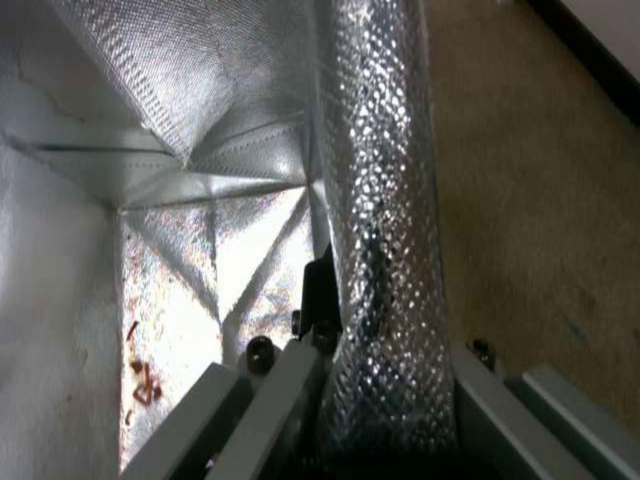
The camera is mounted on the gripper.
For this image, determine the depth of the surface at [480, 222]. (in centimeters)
60.0 centimeters.
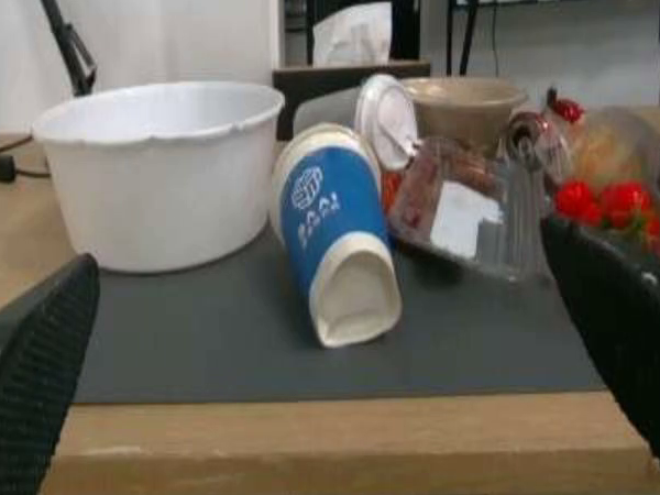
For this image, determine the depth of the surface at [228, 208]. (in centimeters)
41.9 centimeters.
